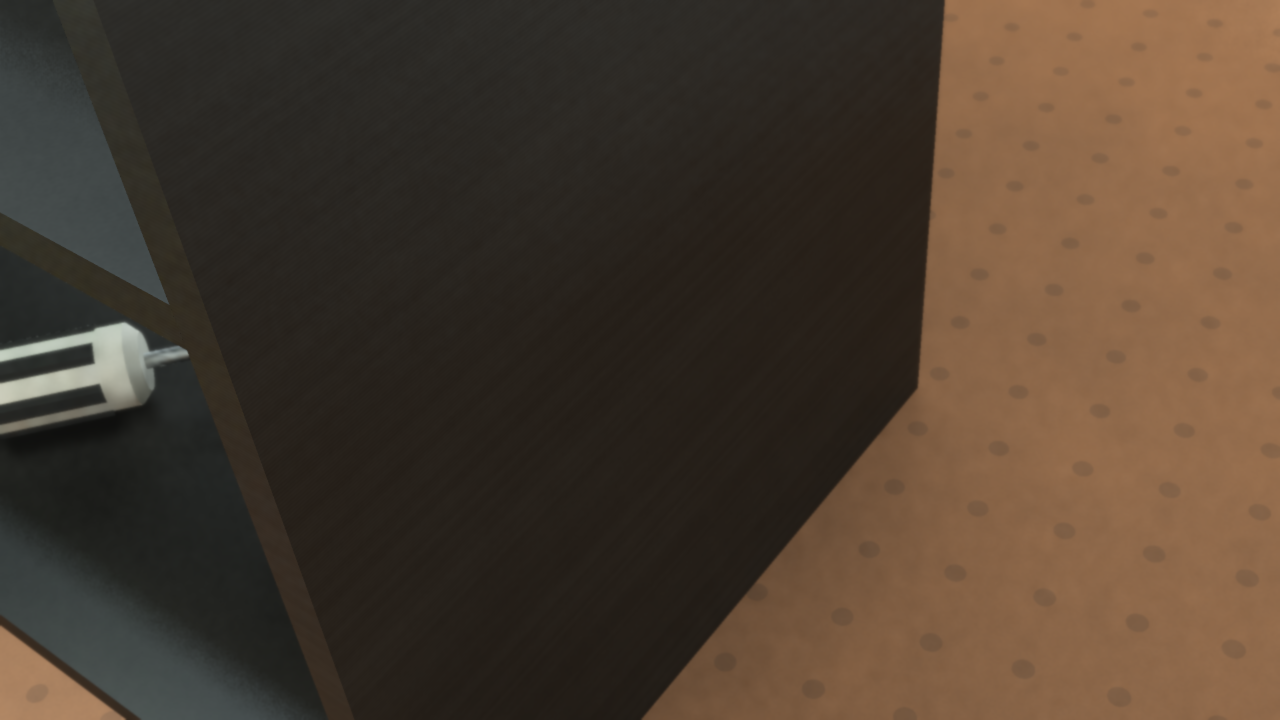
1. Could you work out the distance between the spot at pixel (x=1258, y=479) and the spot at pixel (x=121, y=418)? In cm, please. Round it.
28
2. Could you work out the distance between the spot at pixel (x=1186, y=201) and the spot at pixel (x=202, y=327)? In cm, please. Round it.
33
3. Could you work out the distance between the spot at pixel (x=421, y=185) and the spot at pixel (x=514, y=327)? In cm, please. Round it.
4
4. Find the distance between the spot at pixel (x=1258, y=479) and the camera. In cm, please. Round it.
37
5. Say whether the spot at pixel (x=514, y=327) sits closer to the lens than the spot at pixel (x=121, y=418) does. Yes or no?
yes
